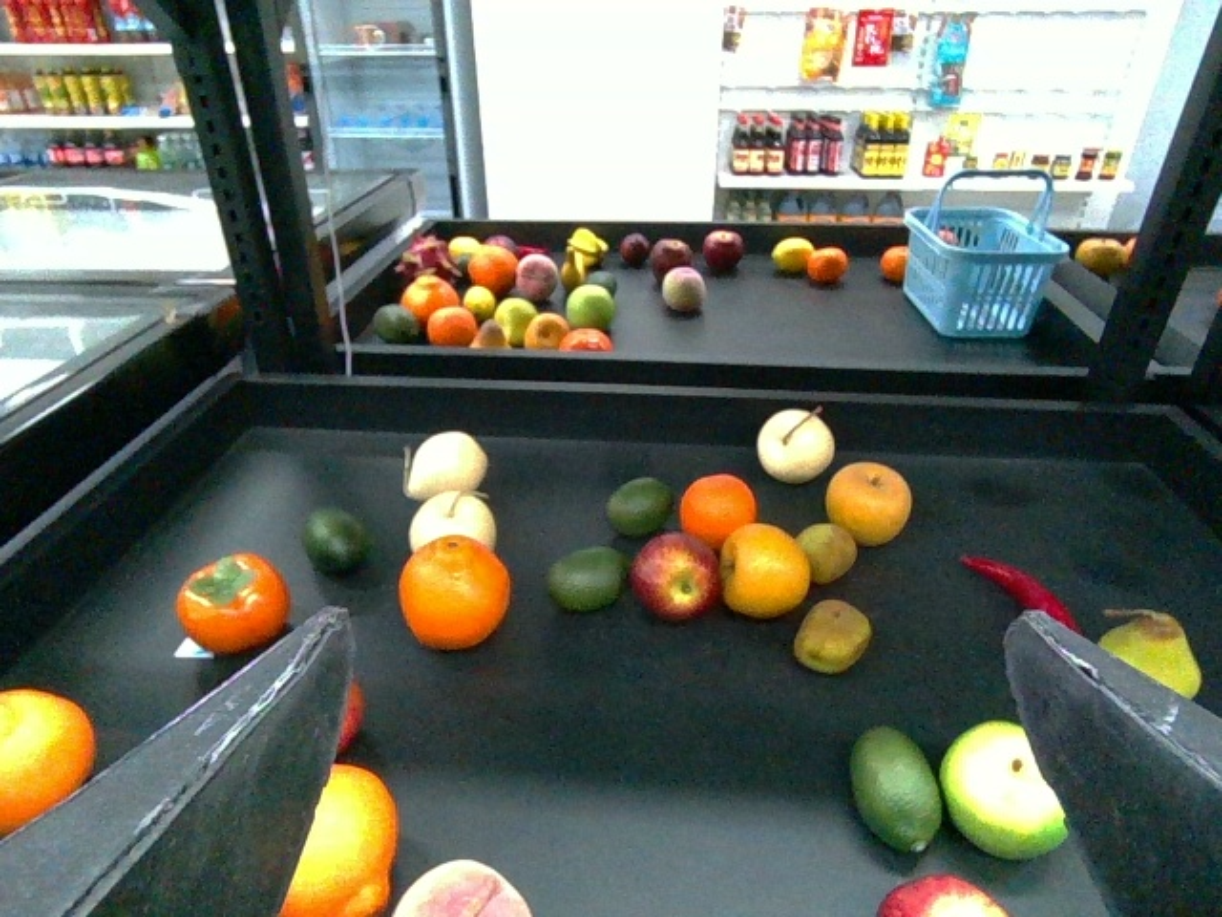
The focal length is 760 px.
(1) Judging by the image, how wide do you think the red apple is in inches? Number only.
Solution: 3.2
(2) How wide does the yellow-orange round fruit measure in inches? Number only.
Solution: 3.3
(3) Where along the depth axis is the persimmon, counting from the camera in inches? Number only.
Solution: 25.4
(4) What is the true 3D distance from the red chili near (x=1022, y=587) to the red apple near (x=678, y=575) in inches? Number only.
Solution: 13.5
(5) Give me the depth of the yellow-orange round fruit. (in inches) Number only.
Solution: 27.2
